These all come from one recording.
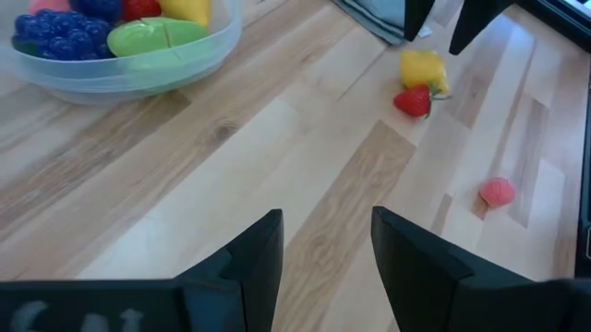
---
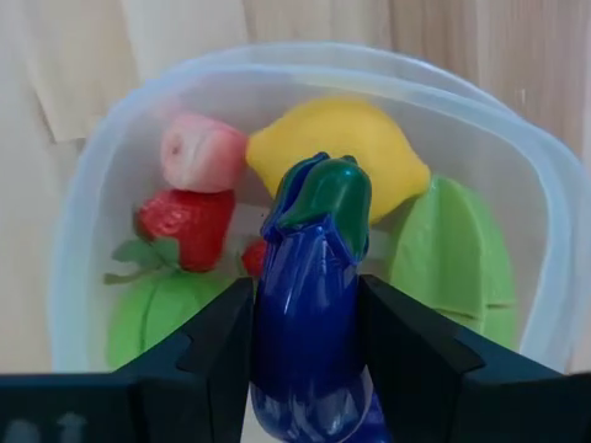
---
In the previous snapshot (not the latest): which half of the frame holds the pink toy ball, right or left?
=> right
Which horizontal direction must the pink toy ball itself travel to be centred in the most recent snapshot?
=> right
